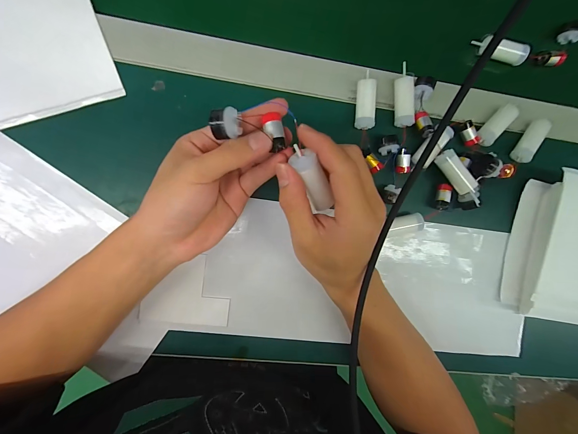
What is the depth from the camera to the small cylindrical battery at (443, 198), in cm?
31.7
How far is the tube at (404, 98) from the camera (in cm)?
30.7
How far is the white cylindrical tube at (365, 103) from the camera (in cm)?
30.3
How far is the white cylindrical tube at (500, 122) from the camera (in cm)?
32.3
